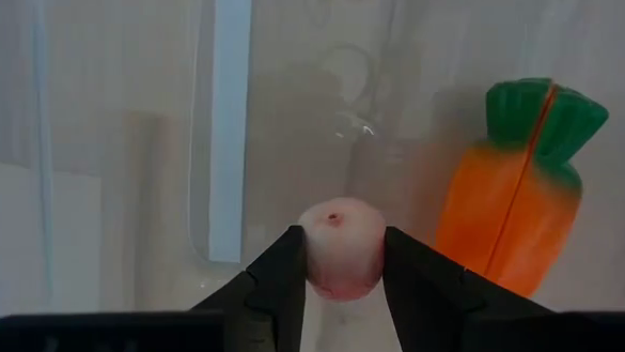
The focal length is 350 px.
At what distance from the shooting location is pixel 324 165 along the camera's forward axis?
134mm

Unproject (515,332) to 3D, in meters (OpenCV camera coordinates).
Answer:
(0.027, 0.021, 0.046)

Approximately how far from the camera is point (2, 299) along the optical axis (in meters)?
0.14

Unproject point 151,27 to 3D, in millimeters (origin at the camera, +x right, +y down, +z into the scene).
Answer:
(-56, -52, 121)

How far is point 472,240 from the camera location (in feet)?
0.34

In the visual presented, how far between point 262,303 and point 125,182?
0.314ft

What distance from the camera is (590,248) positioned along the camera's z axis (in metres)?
0.15

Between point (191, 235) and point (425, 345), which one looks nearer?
point (425, 345)

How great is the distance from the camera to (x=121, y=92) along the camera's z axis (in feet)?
0.41

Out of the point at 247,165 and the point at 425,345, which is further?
the point at 247,165

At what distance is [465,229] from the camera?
0.341 feet

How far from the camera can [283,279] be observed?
0.07 m

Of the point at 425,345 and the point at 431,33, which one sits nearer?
the point at 425,345

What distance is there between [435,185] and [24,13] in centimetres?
15.9

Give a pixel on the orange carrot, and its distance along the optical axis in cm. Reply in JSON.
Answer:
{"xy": [513, 208], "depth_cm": 9.6}

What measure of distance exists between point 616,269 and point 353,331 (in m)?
0.12

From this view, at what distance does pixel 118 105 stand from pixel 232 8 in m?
0.05

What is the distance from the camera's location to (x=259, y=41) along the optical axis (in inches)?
4.87
